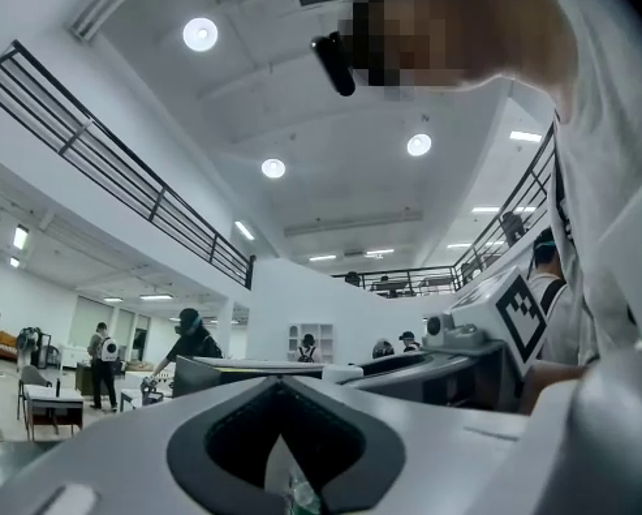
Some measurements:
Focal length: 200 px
[request] For point (258, 240) and point (305, 101), which is farther from the camera?
[reply] Point (258, 240).
[request] How far back from the lens is point (255, 222), in metres?
[reply] 5.9 m.
[request] What distance is point (248, 270) from the camera at, in metres?
[reply] 5.1 m.
[request] Does point (384, 151) fall at a range of less than 2.4 m from the camera? (yes/no)
[reply] No.
[request] How much is the distance from point (255, 222) to point (248, 270), in metres?
[reply] 1.7 m.
[request] How far do you reckon point (337, 342) is from point (384, 151), in metres?
[reply] 4.8 m.
[request] Determine the distance from point (258, 240) to point (195, 232). Report lengths in metres.
[reply] 3.4 m.
[request] Looking at this photo, would you say point (337, 342) is nearer to the camera than point (195, 232)? (yes/no)
[reply] No.
